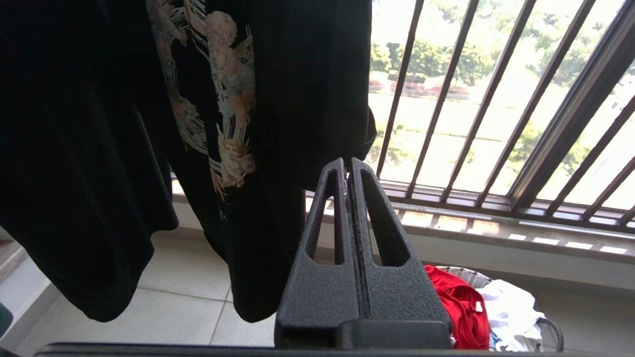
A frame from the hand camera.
(1) Which is the closer of the two, the surface at (387, 72) or the surface at (403, 137)? Format: JSON
Solution: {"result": "surface at (387, 72)"}
(2) Is the surface at (179, 285) nearer than 300 cm to the camera or not? Format: JSON
Solution: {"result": true}
(3) Any idea how far the surface at (179, 285) is from the surface at (378, 161), in centimetres? Format: JSON
Solution: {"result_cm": 85.2}
(4) the camera and the surface at (528, 252) less than 200 cm apart? Format: JSON
Solution: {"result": true}
(5) Could you estimate how far the surface at (457, 176) is from the camera, in centimetres? Format: JSON
Solution: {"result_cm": 109.3}
